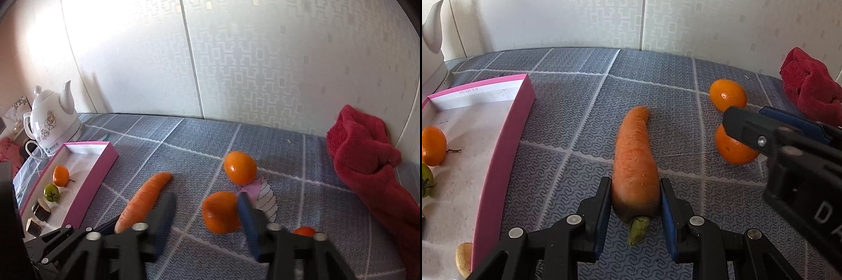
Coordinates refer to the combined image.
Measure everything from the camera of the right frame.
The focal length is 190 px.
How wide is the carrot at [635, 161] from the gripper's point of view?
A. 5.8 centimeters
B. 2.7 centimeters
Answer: B.
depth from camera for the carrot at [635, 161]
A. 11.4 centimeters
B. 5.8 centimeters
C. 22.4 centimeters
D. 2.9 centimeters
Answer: A.
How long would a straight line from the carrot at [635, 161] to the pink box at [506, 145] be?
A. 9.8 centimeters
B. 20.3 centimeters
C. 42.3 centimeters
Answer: A.
